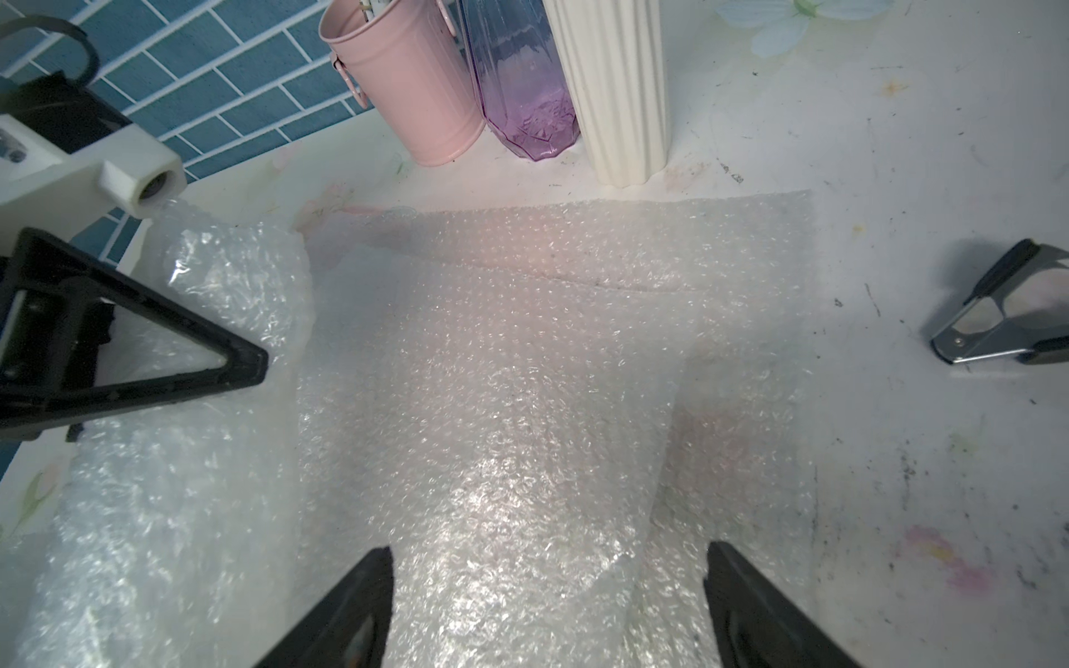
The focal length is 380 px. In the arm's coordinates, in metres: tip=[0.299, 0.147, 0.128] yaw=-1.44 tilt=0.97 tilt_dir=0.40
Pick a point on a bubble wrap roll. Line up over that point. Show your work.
Bubble wrap roll: pixel (161, 491)
Spot straight below the gripper: (624, 553)
Gap right in the image ~ -0.160 m
Gap up in the image ~ 0.021 m
Image right, in the arm's axes = (cos(yaw), sin(yaw)) = (cos(-1.44), sin(-1.44)) = (0.130, -0.991)
Image up, in the arm's axes = (-sin(yaw), cos(yaw)) = (0.991, 0.130)
Move = gap right * image right + gap up * image up = -0.160 * (0.130, -0.991) + 0.021 * (0.991, 0.130) = (0.000, 0.161) m
Goal = tip + move = (0.299, 0.147) + (0.000, 0.161) = (0.299, 0.308) m
Length of the move = sqrt(0.000**2 + 0.161**2) = 0.161 m
Lined up to begin with (within 0.02 m)? 0.161 >= 0.02, so no
